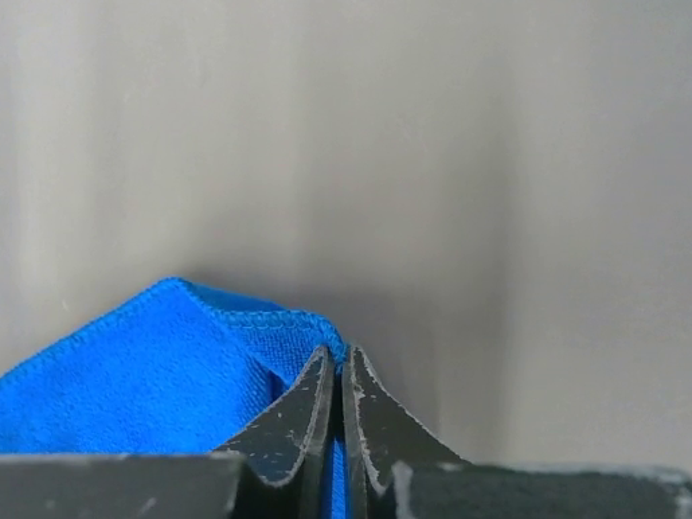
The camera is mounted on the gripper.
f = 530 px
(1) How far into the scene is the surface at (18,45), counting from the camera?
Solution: The surface at (18,45) has a depth from the camera of 237 millimetres.
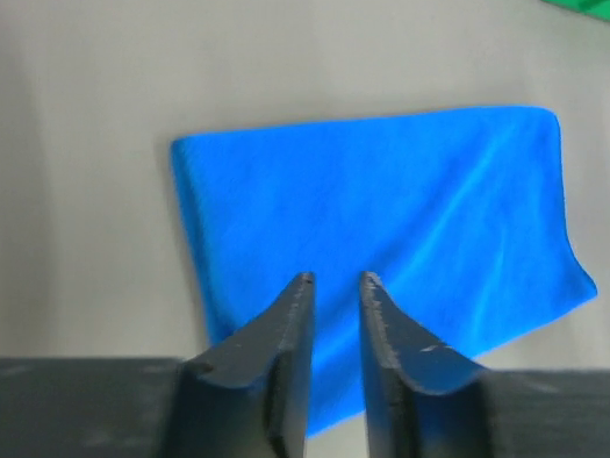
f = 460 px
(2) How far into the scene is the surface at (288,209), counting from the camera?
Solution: The surface at (288,209) has a depth from the camera of 249 millimetres.
